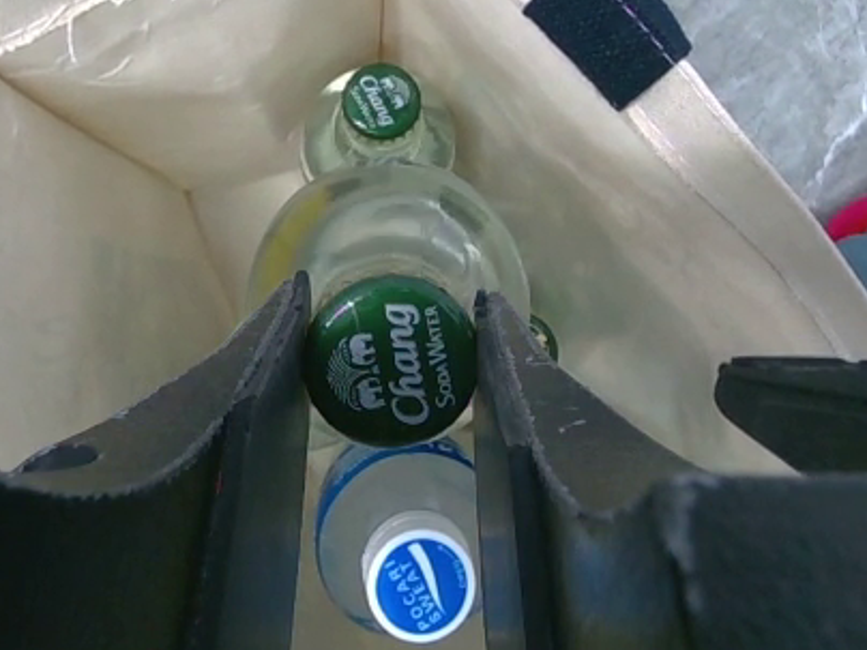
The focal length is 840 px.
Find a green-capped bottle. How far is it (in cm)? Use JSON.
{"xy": [374, 116], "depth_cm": 28.4}
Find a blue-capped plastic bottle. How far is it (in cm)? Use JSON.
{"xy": [398, 507], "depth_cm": 25.3}
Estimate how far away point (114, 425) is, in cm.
8.6
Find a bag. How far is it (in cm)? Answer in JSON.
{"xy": [86, 106], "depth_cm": 27.1}
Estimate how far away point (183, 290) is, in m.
0.369
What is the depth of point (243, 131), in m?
0.347
